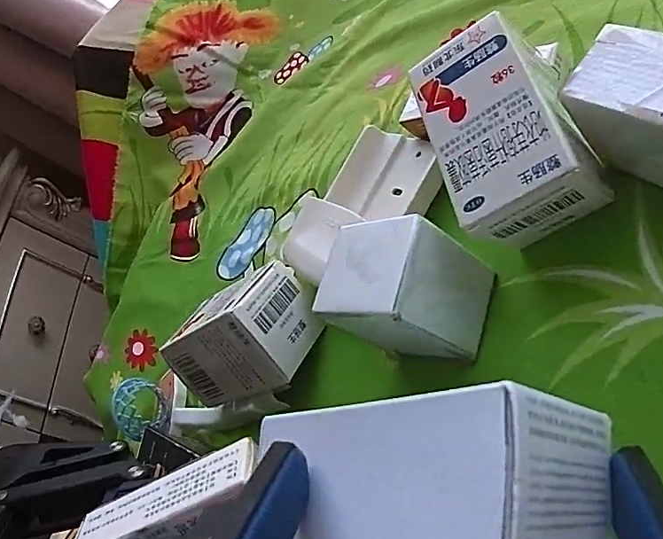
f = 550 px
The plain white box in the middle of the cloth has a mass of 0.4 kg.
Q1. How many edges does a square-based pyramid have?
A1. Eight

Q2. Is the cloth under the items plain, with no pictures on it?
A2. No, it has pictures

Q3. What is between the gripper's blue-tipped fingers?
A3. A white box

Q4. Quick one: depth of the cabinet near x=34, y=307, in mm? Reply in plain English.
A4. 724 mm from the camera.

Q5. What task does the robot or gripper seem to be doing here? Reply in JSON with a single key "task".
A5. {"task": "picking up or moving a box among several small boxes"}

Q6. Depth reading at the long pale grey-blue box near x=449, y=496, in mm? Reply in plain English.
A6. Estimated at 93 mm.

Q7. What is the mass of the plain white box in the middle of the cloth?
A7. 0.4 kg

